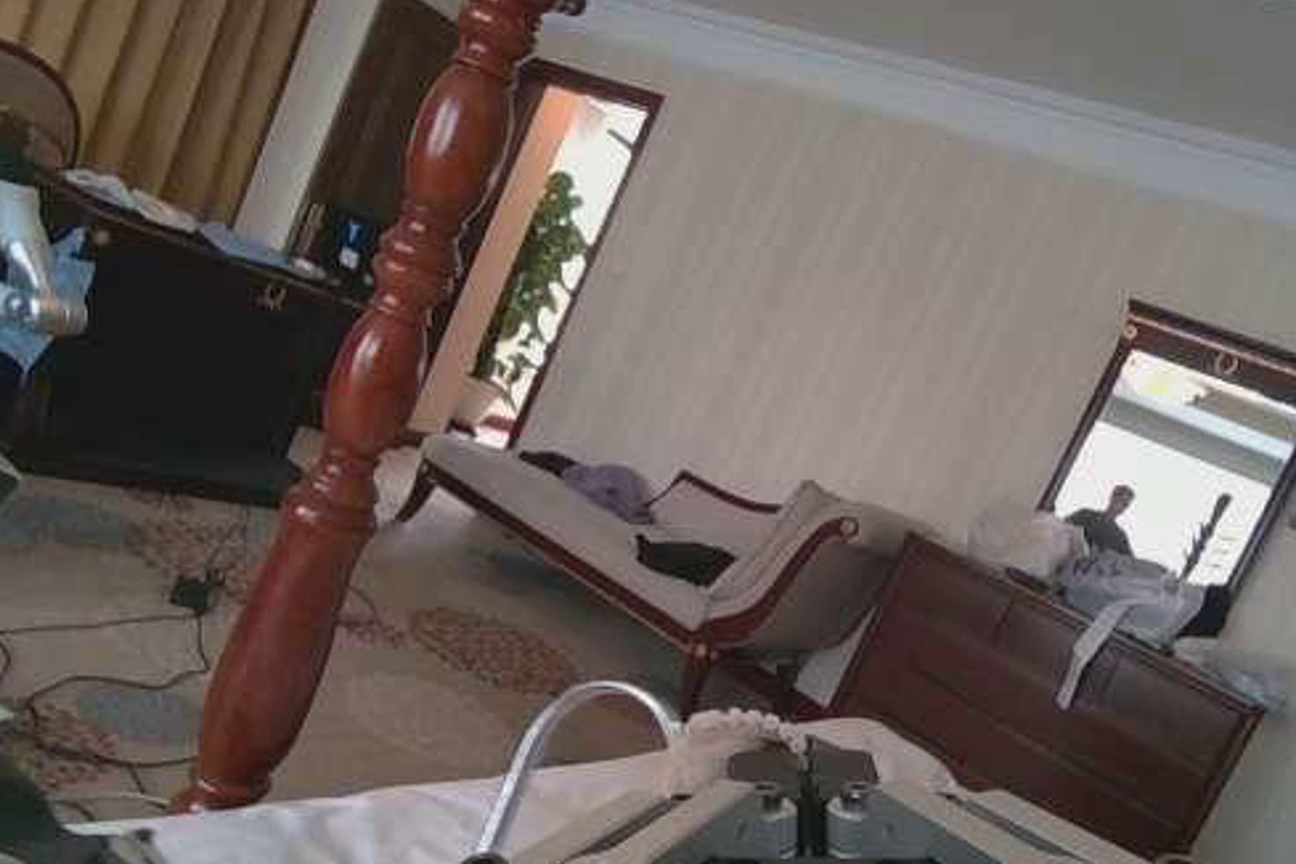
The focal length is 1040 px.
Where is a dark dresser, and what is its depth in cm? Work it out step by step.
Pixel: (963, 655)
Edges: (873, 622), (1216, 794)
Size in pixels = √((1216 - 873)² + (794 - 622)²) = 384 px
Actual size ≈ 113.4 cm
Distance from the camera = focal length · actual size / size in pixels = 1040 · 113.4 / 384 = 307.1 cm
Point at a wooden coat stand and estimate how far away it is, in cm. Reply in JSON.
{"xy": [269, 669], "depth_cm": 100.4}
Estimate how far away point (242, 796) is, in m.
1.027
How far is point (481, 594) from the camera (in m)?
3.775
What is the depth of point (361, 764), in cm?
227.7
